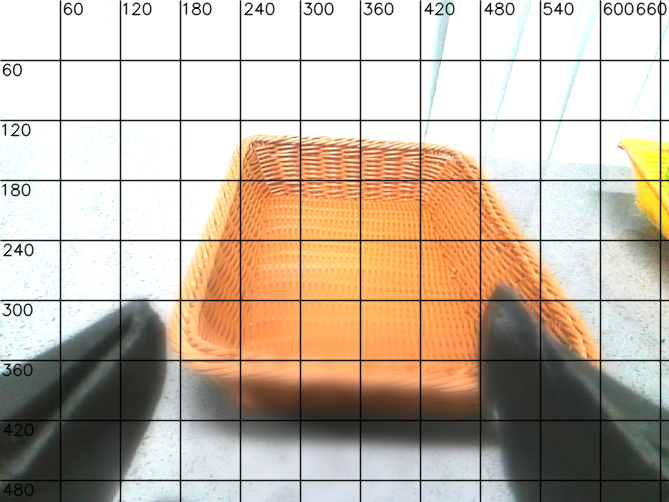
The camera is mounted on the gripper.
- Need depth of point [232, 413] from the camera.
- 310 millimetres.
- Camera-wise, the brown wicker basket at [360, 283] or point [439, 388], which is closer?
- Point [439, 388].
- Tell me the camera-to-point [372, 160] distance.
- 545 millimetres.
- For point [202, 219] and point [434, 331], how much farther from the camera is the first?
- 130 millimetres.
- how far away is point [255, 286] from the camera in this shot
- 402 millimetres.
